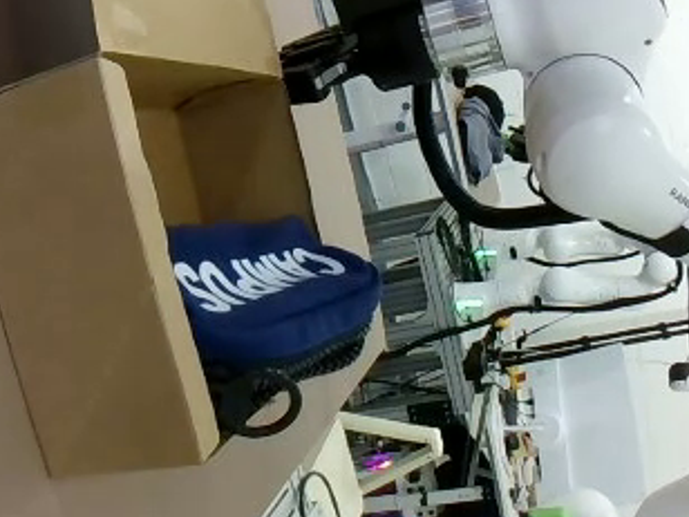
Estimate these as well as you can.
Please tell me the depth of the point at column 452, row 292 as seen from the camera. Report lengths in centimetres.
Roughly 253.1cm.

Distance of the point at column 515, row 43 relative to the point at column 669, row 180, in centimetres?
I'd say 14.9cm.

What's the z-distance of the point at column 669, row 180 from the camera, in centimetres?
Approximately 54.3cm.

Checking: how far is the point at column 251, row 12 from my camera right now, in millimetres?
About 516mm.

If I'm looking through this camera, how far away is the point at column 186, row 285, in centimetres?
Depth: 38.7cm.

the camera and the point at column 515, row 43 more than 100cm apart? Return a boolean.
False

